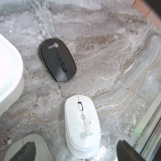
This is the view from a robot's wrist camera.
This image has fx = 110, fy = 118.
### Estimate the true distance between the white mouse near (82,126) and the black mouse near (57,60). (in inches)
5 inches

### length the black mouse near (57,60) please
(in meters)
0.09 meters

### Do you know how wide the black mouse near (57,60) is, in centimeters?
6 centimeters

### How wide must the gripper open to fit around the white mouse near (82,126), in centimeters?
6 centimeters

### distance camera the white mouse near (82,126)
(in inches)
7 inches

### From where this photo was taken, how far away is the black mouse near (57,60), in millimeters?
211 millimeters

